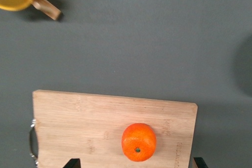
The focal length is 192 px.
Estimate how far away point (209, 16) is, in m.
0.358
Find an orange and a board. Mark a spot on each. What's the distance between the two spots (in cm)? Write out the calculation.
Orange: pixel (139, 141), depth ~ 34.9 cm
Board: pixel (79, 131), depth ~ 40.1 cm
Difference across the image ~ 12.8 cm
Depth difference = 40.1 - 34.9 = 5.2 cm
Distance = sqrt(difference across the image**2 + depth difference**2) = sqrt(12.8**2 + 5.2**2) = 13.8 cm
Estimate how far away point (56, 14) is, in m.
0.345
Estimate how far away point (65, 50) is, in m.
0.373
